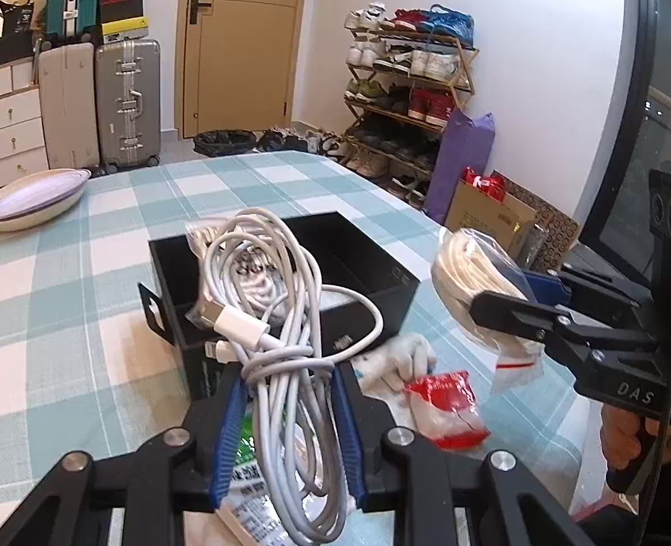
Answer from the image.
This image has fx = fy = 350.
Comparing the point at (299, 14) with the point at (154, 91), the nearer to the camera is the point at (154, 91).
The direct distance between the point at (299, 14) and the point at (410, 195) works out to 1.73m.
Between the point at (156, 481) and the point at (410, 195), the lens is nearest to the point at (156, 481).
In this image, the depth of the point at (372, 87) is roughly 1.66m.
